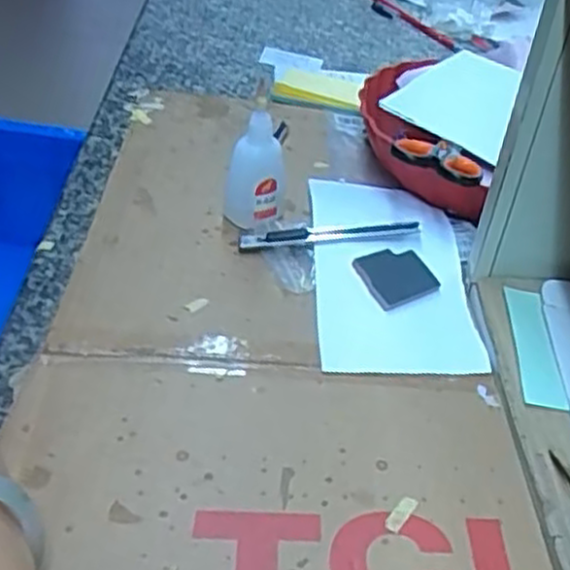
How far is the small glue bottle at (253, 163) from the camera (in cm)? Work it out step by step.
Edge pixels: (261, 109), (247, 230)
Real span ≈ 8.3 cm
Span in pixels = √((261 − 247)² + (230 − 109)²) = 122 px
Focal length ≈ 760 px
Depth = focal length × real span / span in pixels = 760 × 8.3 / 122 = 51.7 cm
